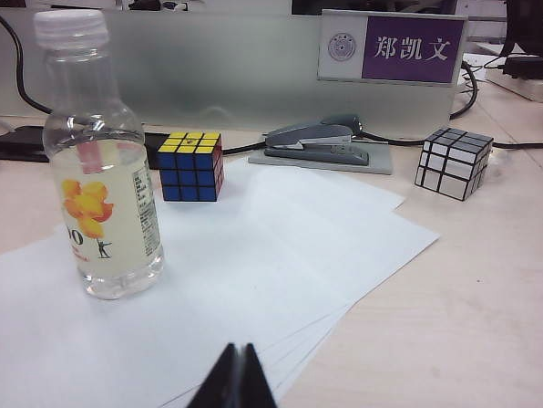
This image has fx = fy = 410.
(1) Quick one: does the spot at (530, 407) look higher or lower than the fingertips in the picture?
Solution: Lower.
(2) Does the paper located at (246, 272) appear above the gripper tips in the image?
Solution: Yes.
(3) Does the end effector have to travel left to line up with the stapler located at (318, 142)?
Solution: No.
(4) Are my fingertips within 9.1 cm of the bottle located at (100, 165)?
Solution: No.
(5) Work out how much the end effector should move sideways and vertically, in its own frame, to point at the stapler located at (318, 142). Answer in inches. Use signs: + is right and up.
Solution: [2.0, -5.7]
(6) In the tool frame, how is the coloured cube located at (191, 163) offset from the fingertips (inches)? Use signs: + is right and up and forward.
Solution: [-3.4, -4.7, 12.2]
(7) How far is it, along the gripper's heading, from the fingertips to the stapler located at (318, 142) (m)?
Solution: 0.417
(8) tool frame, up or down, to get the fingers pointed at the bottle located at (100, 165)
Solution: down
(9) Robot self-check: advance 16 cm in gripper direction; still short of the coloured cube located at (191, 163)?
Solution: Yes.
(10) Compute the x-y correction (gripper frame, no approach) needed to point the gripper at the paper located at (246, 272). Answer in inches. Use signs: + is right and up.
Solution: [-0.8, -6.2]
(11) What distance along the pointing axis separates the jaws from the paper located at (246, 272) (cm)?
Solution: 19.5
